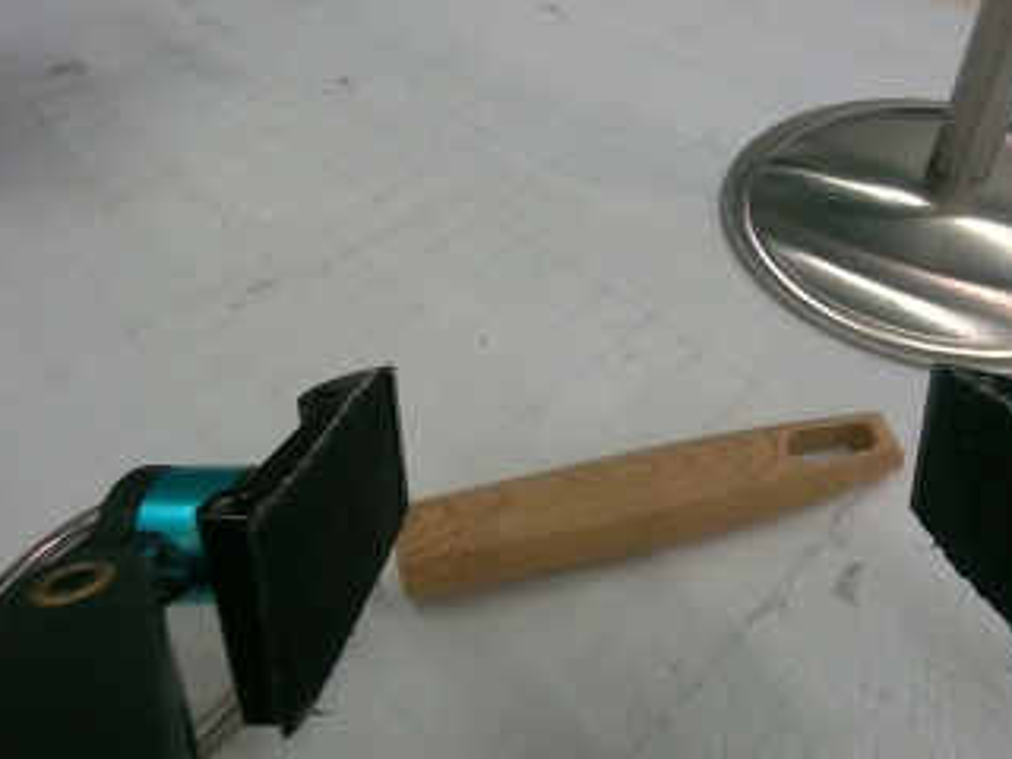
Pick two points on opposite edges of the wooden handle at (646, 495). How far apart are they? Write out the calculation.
Physical size ≈ 2.0 cm
Edges: (637, 454), (657, 544)
Apparent size = √((657 - 637)² + (544 - 454)²) = 92 px
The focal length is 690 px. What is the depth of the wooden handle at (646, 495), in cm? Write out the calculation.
Distance from the camera = focal length · physical size / apparent size = 690 · 2.0 / 92 = 15.0 cm
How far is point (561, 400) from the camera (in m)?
0.189
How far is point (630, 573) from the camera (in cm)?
15.4
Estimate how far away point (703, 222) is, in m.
0.236
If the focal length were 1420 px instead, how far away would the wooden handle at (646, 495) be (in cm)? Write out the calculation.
Distance from the camera = focal length · physical size / apparent size = 1420 · 2.0 / 92 = 30.9 cm
